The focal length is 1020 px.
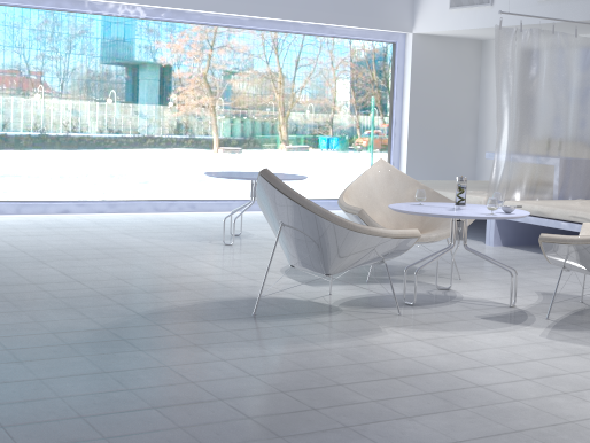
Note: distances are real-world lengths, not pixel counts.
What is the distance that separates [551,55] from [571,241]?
12.7 ft

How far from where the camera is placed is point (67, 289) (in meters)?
5.89

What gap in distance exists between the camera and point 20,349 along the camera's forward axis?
14.7 ft

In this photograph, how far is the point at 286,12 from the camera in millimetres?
10498

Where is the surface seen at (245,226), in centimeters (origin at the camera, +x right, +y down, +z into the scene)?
(-44, 4, 930)

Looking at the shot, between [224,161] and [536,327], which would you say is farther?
[224,161]

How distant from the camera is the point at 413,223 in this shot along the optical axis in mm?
6948

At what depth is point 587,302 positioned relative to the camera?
5959 millimetres

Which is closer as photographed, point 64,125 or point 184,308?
point 184,308

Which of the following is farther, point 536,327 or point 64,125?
point 64,125

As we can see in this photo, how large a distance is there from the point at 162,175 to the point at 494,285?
6228 mm

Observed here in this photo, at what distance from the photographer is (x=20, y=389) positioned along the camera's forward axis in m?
3.86

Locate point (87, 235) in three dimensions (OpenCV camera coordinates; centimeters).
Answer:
(-162, 11, 829)

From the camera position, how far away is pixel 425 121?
11466 mm

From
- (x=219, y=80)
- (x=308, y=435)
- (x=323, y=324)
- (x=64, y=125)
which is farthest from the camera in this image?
(x=219, y=80)

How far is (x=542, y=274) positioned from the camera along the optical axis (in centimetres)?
699

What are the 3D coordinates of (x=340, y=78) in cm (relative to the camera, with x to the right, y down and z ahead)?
(58, -182, 1292)

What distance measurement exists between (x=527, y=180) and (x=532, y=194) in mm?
148

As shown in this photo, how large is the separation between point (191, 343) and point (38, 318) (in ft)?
2.95

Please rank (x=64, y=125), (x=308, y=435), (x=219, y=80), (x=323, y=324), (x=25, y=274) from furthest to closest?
(x=219, y=80), (x=64, y=125), (x=25, y=274), (x=323, y=324), (x=308, y=435)

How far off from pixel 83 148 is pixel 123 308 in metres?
6.39

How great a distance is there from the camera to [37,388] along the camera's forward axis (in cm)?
388

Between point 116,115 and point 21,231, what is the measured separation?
346 cm
